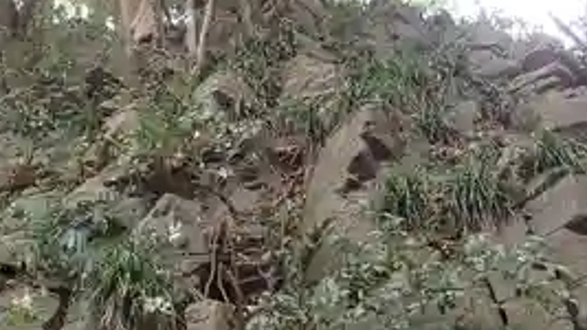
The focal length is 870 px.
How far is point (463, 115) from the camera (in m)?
6.898
